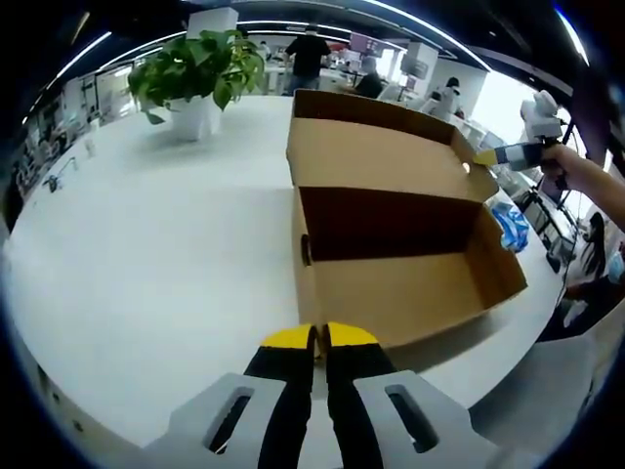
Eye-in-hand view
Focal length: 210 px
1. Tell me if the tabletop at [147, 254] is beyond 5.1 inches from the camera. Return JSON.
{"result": true}
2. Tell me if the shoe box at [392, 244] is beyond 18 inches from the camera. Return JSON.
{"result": false}
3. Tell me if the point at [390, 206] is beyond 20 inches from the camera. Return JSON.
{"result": false}
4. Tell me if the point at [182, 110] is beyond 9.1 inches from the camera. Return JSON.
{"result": true}
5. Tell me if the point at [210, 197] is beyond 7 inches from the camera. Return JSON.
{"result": true}
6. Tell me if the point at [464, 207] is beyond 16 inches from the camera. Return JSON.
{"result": false}
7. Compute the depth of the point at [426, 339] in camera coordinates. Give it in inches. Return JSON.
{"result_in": 7.8}
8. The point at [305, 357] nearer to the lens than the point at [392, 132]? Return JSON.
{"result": true}
